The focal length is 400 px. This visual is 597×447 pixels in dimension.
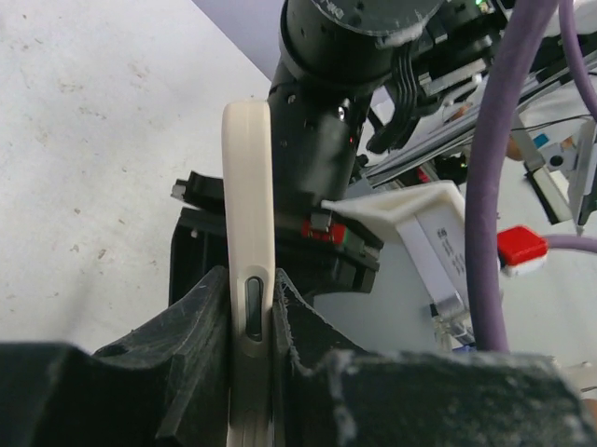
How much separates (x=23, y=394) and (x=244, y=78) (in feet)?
2.342

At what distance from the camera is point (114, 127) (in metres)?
0.422

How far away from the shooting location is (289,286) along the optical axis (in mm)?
119

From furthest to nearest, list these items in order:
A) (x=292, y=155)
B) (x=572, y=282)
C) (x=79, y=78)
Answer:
1. (x=572, y=282)
2. (x=79, y=78)
3. (x=292, y=155)

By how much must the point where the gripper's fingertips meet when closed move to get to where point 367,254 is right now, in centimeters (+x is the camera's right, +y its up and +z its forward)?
(5.2, 0.3, 5.5)

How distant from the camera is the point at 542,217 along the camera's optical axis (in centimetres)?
250.3

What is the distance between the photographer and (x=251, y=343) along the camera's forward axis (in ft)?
0.335

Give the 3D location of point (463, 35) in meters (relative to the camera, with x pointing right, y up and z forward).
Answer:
(0.087, 0.100, 0.222)

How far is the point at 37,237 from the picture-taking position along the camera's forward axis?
31.1 cm

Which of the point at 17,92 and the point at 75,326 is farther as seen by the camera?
the point at 17,92

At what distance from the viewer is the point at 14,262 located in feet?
0.948

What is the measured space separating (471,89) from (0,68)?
15.38 inches

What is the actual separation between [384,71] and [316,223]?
8.0cm

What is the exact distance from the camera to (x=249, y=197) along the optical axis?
0.099 metres

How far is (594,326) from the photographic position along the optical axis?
2312 millimetres

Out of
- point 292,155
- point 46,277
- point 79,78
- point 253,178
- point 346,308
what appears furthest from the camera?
point 346,308

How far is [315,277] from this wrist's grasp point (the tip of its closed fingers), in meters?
0.043

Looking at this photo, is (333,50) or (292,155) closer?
(333,50)

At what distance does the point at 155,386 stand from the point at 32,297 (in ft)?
1.008

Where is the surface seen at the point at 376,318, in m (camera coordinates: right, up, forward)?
(0.131, -0.161, 0.699)

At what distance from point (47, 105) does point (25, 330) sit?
0.708ft

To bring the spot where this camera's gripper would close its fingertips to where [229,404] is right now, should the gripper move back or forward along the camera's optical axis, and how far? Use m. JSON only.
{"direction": "back", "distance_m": 0.044}

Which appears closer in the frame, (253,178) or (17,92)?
(253,178)

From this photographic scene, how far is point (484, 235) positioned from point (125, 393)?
0.102 metres

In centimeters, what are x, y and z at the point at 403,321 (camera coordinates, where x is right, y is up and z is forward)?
(19.5, -18.5, 77.5)

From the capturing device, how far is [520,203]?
252.6 cm

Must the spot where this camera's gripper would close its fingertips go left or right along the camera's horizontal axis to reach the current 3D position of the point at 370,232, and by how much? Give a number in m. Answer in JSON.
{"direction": "right", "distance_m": 0.052}
